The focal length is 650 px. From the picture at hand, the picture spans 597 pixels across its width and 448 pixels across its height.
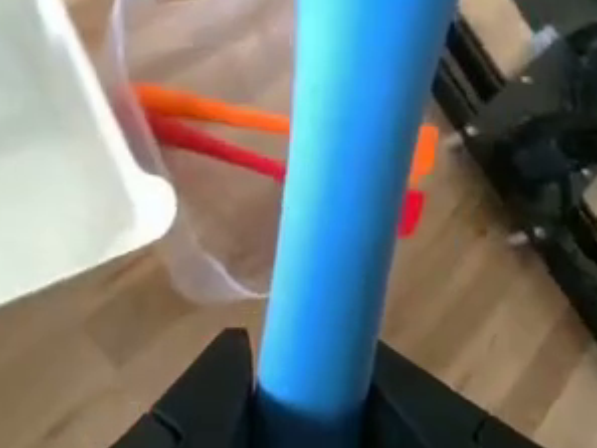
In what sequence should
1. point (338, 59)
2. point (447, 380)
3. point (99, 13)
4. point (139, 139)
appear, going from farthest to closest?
point (447, 380), point (99, 13), point (139, 139), point (338, 59)

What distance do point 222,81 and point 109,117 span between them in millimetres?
120

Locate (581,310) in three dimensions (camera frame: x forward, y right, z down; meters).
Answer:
(0.628, 0.260, 0.081)

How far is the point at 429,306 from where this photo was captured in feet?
1.738

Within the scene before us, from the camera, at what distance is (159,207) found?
346mm

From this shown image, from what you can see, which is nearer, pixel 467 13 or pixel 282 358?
pixel 282 358

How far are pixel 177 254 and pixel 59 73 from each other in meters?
0.133

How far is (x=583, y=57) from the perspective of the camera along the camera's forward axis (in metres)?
0.651

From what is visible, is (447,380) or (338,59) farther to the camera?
(447,380)

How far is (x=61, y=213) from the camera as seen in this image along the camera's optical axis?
37.9 cm

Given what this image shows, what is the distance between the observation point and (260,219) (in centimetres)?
46.2

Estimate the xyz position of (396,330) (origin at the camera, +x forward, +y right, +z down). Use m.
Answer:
(0.505, 0.074, 0.082)

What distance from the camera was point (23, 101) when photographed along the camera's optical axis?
38.3 cm

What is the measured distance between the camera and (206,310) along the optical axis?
0.420m

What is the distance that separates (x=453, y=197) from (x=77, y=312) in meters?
0.341

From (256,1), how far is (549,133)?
0.265 m

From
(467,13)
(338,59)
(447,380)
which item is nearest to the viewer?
(338,59)

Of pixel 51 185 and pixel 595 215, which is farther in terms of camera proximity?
pixel 595 215

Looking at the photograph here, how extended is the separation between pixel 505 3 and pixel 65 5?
462mm

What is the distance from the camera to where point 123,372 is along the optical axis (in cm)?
37.9

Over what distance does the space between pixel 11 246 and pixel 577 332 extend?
50.3 cm

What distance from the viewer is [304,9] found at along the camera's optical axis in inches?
2.72

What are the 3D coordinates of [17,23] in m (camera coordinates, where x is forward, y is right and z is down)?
(0.383, -0.171, -0.122)
